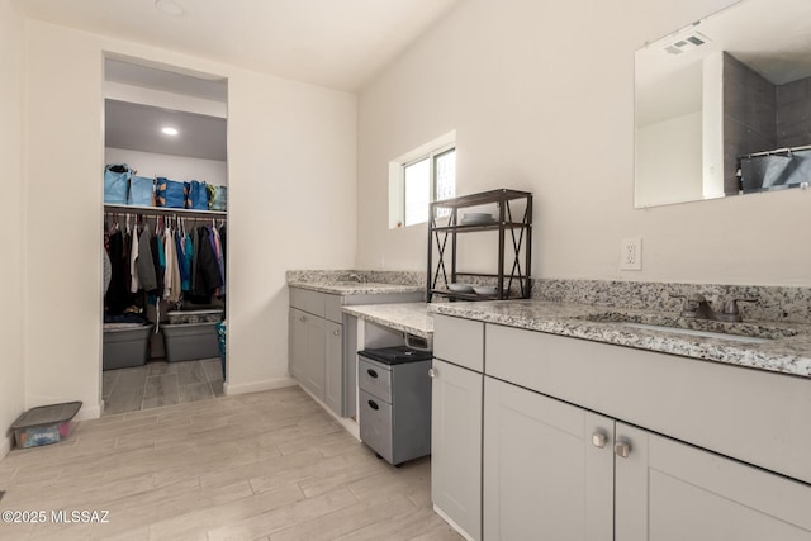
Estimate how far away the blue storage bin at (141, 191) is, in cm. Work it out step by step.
Endpoints: (141, 176), (141, 206)
Real size ≈ 31.9 cm
Size in pixels = 206 - 176 = 30 px
Focal length ≈ 390 px
Depth = focal length * real size / size in pixels = 390 * 31.9 / 30 = 414.7 cm
